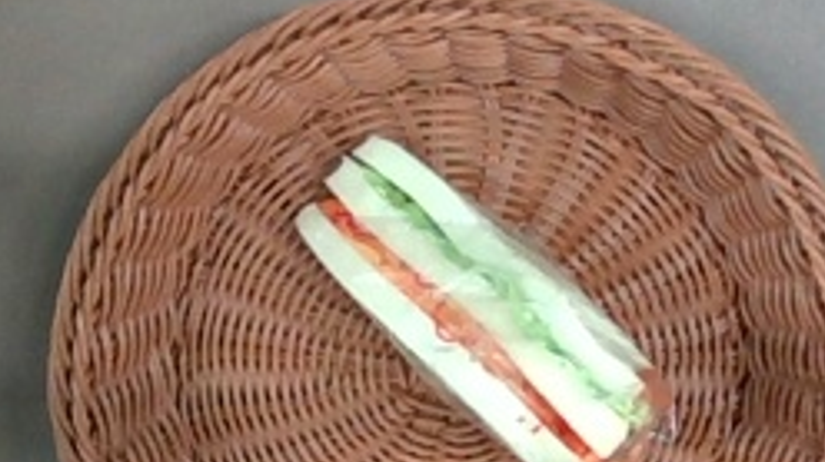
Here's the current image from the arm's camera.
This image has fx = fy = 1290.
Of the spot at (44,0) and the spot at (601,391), the spot at (44,0) is lower.
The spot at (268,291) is 0.6 in above the tabletop.
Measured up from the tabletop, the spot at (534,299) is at 4.0 in.
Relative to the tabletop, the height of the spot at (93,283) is 2.3 in.
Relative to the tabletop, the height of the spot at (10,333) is 0.0 in.
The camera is 19.5 in above the tabletop.
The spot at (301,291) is 0.7 in above the tabletop.
